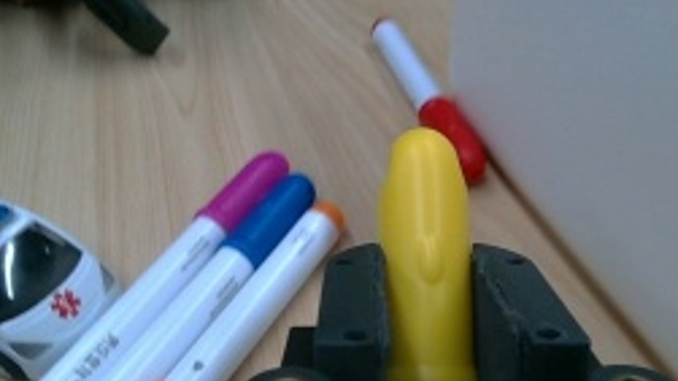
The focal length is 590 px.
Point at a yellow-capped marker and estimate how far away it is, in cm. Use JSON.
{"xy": [425, 220], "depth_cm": 9.9}
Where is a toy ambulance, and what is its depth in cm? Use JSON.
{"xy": [4, 282], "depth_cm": 16.7}
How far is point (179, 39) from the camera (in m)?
0.33
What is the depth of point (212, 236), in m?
0.20
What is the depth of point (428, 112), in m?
0.26
